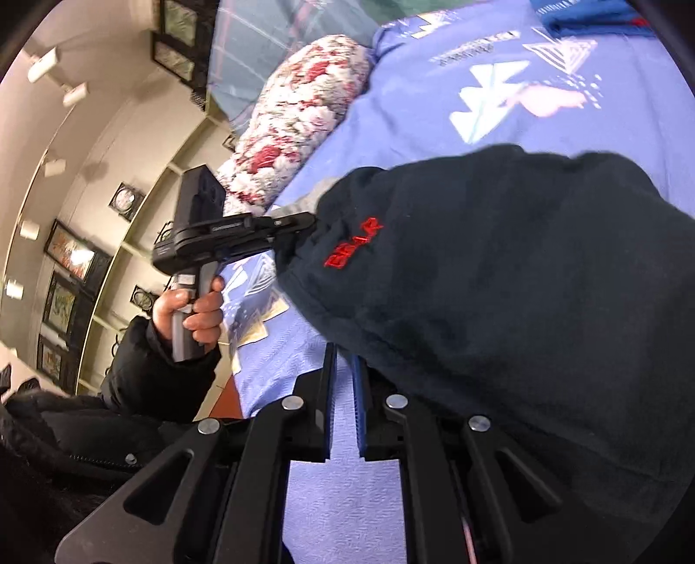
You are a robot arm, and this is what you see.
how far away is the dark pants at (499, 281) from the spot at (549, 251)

They're about 0.029 metres apart.

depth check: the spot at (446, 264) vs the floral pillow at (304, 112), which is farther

The floral pillow at (304, 112).

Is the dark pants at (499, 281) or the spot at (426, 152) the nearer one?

The dark pants at (499, 281) is nearer.

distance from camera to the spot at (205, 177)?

The depth is 0.245 metres.

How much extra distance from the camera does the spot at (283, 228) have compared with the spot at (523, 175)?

The spot at (283, 228) is 0.132 metres farther back.

